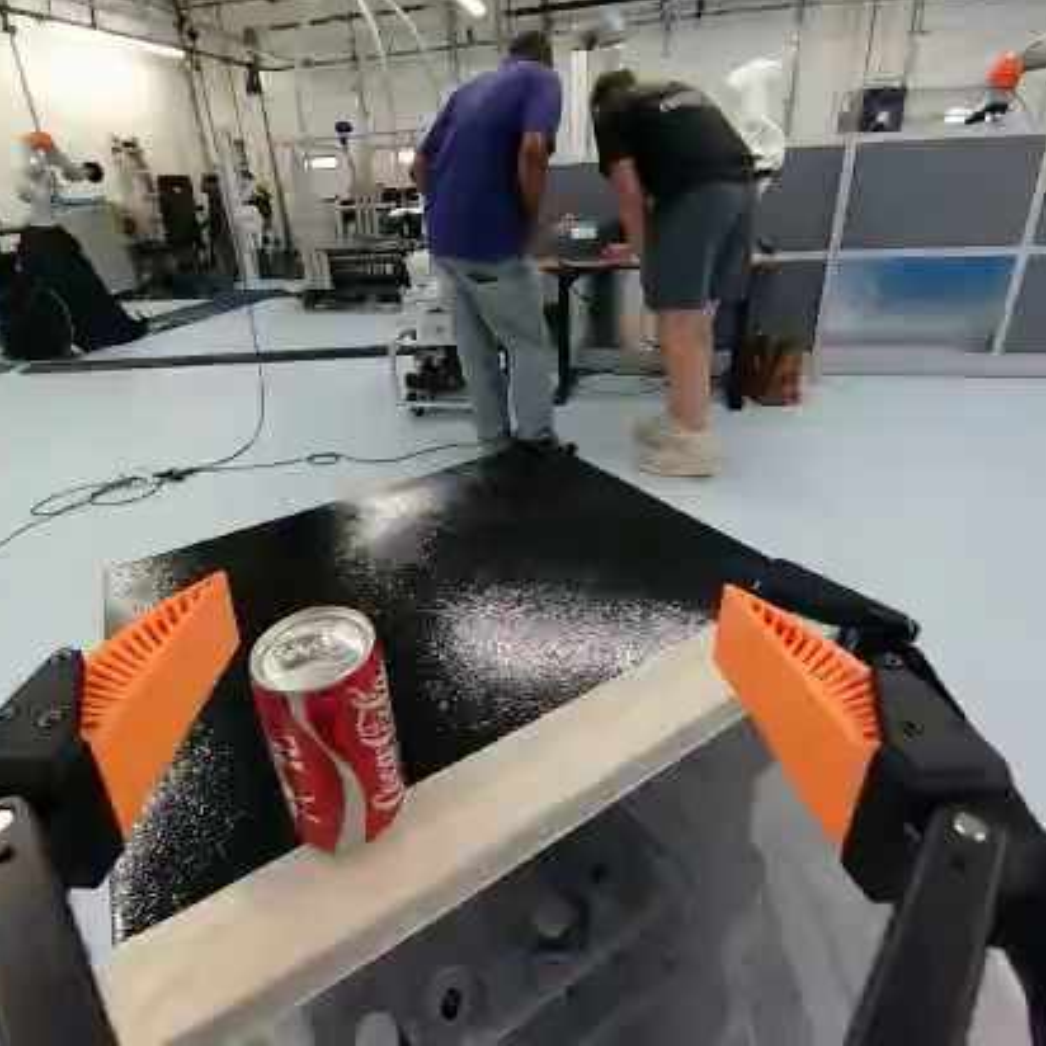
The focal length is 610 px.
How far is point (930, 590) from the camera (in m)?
1.708
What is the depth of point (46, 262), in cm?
475.4
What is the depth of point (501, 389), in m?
2.522
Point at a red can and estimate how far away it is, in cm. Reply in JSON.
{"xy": [318, 663], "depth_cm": 25.8}
